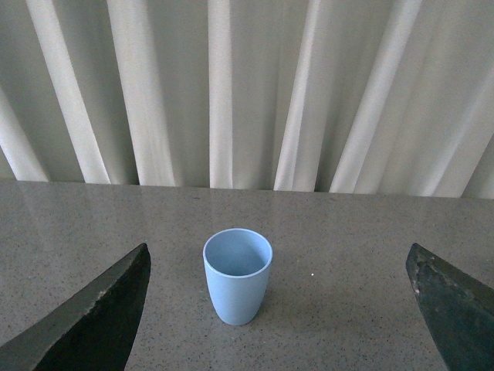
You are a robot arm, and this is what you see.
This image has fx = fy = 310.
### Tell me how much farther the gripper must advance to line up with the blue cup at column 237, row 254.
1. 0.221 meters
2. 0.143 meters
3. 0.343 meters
1

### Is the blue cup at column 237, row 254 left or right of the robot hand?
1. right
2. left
2

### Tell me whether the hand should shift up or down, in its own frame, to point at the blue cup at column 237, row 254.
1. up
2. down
2

